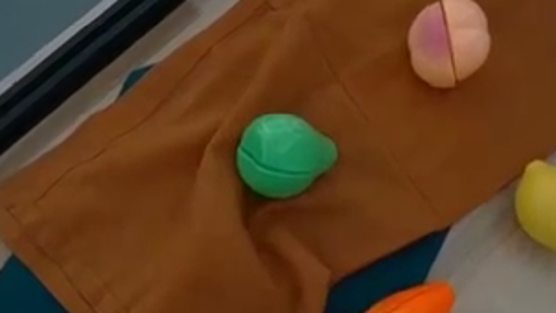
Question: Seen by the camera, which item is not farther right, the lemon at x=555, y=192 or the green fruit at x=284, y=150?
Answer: The green fruit

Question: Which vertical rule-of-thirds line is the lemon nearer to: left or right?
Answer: Right

